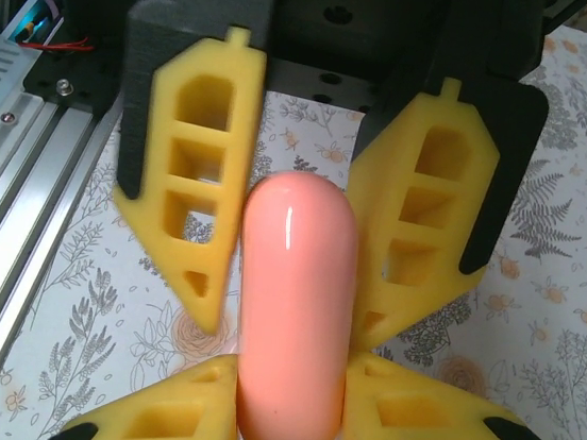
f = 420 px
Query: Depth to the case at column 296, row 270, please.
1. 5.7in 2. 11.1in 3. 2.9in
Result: 3.
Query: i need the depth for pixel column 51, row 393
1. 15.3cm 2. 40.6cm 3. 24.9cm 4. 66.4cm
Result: 3.
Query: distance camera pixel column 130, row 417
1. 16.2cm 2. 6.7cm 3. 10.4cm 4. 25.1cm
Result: 2.
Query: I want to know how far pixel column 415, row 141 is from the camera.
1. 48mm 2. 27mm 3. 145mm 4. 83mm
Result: 4.
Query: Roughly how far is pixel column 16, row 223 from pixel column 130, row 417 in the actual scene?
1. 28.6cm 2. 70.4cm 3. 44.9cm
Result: 1.
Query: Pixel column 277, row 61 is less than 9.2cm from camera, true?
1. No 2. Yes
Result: 1.
